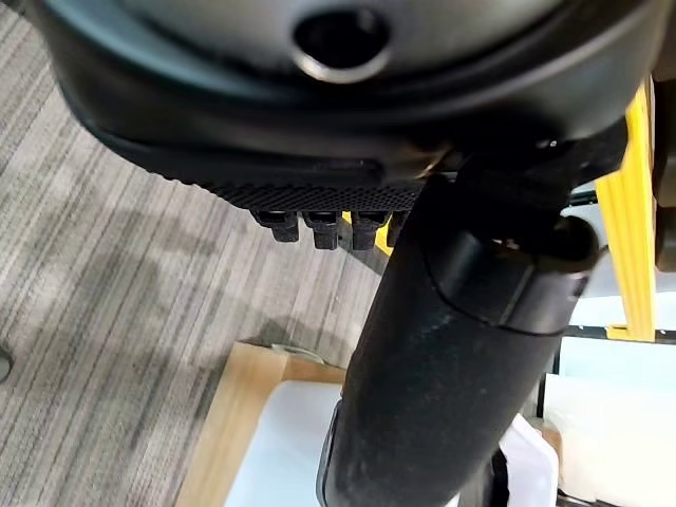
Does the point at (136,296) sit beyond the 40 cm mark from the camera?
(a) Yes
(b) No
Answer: (a) Yes
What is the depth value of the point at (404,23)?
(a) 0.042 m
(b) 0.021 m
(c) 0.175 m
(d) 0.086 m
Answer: (a) 0.042 m
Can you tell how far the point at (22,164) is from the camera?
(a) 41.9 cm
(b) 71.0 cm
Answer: (a) 41.9 cm
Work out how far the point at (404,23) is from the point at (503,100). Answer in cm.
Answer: 1.9 cm.
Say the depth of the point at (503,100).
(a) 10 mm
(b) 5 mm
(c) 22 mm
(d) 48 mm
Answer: (d) 48 mm
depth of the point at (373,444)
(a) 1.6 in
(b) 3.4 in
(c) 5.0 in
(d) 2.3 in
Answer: (b) 3.4 in
